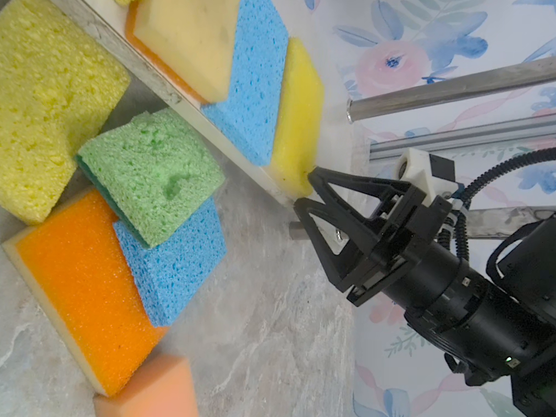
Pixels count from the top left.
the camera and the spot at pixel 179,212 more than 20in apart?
nope
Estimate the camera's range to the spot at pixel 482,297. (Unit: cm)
29.5
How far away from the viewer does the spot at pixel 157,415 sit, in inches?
9.5
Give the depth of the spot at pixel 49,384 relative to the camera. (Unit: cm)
20.0
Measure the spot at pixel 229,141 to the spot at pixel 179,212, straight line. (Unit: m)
0.071
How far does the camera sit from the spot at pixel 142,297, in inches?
9.4
